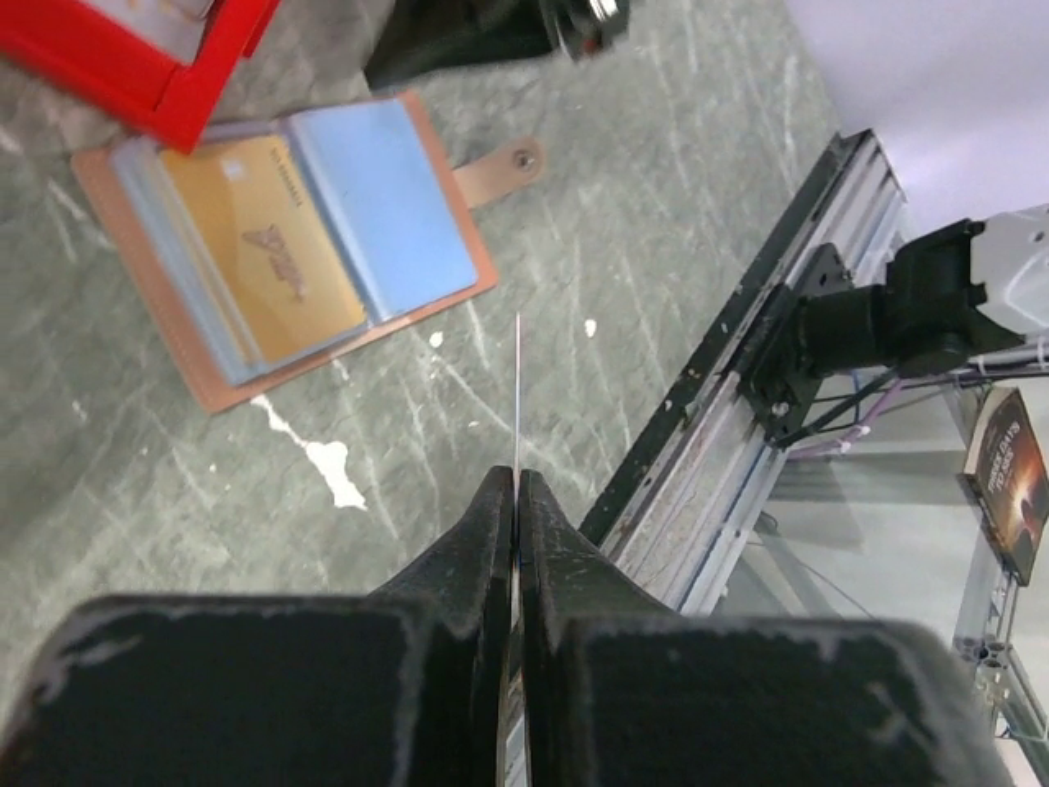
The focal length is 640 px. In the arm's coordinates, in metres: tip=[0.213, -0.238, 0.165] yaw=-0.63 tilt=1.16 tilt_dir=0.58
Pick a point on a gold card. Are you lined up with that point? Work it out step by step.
Gold card: pixel (241, 189)
Spot straight below the gripper: (303, 488)
Offset right in the picture ≈ -0.038 m
Offset up in the picture ≈ 0.116 m
Picture right, in the arm's axes = (cos(yaw), sin(yaw)) = (cos(-0.63), sin(-0.63)) = (0.808, -0.589)
Picture up, in the arm's axes = (-sin(yaw), cos(yaw)) = (0.589, 0.808)
Move = offset right * picture right + offset up * picture up = -0.038 * (0.808, -0.589) + 0.116 * (0.589, 0.808) = (0.038, 0.116) m
New position = tip + move = (0.213, -0.238) + (0.038, 0.116) = (0.251, -0.122) m
Distance to move = sqrt(0.038^2 + 0.116^2) = 0.122 m
Lined up (within 0.02 m)? 0.122 >= 0.02, so no
